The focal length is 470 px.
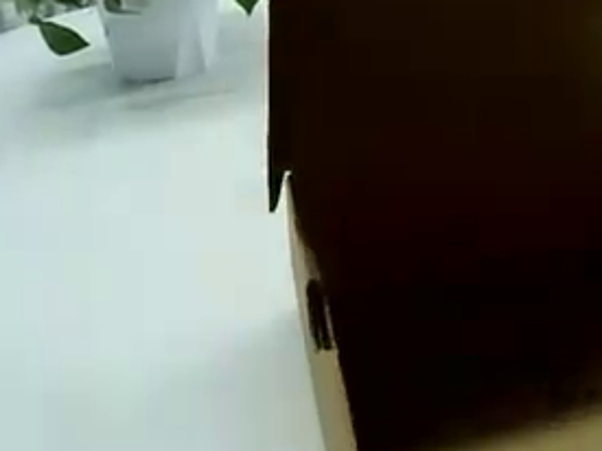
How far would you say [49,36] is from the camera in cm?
48.5

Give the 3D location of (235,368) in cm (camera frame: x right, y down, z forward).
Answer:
(-3.6, 7.4, 23.3)

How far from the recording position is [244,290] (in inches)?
10.76

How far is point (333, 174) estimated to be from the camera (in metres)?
0.204

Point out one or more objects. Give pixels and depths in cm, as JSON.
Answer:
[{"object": "brown cardboard shoe box", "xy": [579, 423], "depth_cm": 18.0}]

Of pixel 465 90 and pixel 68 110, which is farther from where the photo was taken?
pixel 68 110

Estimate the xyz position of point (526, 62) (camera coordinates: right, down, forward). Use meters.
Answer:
(0.097, -0.074, 0.177)

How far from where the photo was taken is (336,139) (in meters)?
0.193

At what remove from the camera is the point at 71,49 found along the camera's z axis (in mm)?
507

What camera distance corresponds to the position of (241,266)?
289 millimetres

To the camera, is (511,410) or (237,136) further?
(237,136)

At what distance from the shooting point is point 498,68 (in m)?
0.179

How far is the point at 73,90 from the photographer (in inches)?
20.83

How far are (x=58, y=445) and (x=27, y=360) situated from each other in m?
0.065

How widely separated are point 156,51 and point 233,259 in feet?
1.068

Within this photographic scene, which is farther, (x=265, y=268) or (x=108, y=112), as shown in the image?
(x=108, y=112)

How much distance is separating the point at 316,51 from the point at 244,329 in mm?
154

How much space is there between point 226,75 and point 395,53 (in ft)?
1.248
